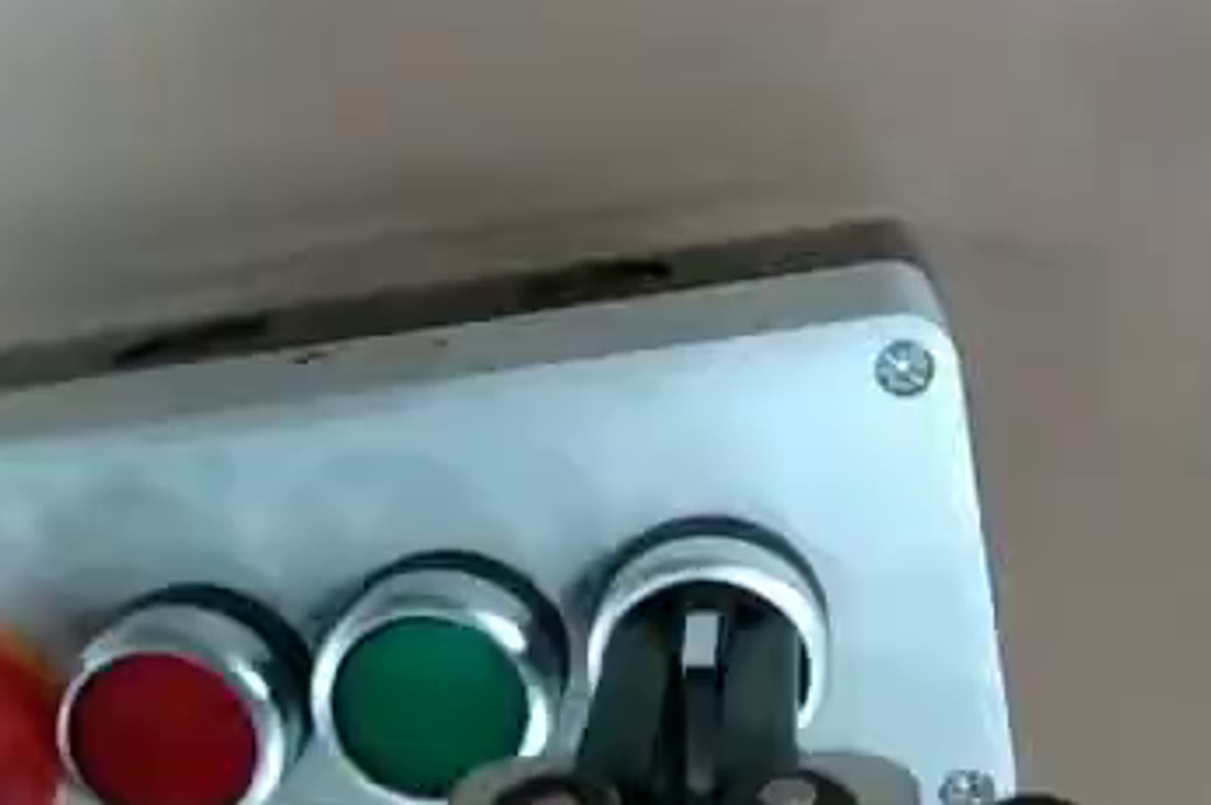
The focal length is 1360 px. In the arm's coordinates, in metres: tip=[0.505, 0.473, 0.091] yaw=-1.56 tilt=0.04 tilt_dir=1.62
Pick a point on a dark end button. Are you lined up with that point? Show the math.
Dark end button: at (705, 628)
Going straight down, the gripper lands at: (755, 470)
Error right in the image ≈ -0.001 m
Error up in the image ≈ 0.007 m, after correcting for the viewing angle (in raw pixels, the point is below the landing spot)
Image right, in the arm's axes = (cos(yaw), sin(yaw)) = (cos(-1.56), sin(-1.56)) = (0.011, -1.000)
Image up, in the arm's axes = (-sin(yaw), cos(yaw)) = (1.000, 0.011)
Move = error right × image right + error up × image up = -0.001 × (0.011, -1.000) + 0.007 × (1.000, 0.011) = (0.007, 0.001) m
Target = tip + move = (0.505, 0.473) + (0.007, 0.001) = (0.512, 0.474) m
Length of the move = √(0.007² + 0.001²) = 0.007 m
Lined up (within 0.02 m)? 0.007 < 0.02, so yes
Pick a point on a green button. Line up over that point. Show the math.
Green button: at (439, 687)
Going straight down, the gripper lands at: (755, 470)
Error right in the image ≈ -0.031 m
Error up in the image ≈ 0.000 m
Image right, in the arm's axes = (cos(yaw), sin(yaw)) = (cos(-1.56), sin(-1.56)) = (0.011, -1.000)
Image up, in the arm's axes = (-sin(yaw), cos(yaw)) = (1.000, 0.011)
Move = error right × image right + error up × image up = -0.031 × (0.011, -1.000) + 0.000 × (1.000, 0.011) = (0.000, 0.031) m
Target = tip + move = (0.505, 0.473) + (0.000, 0.031) = (0.505, 0.504) m
Length of the move = √(0.000² + 0.031²) = 0.031 m
Lined up to begin with (within 0.02 m)? 0.031 ≥ 0.02, so no
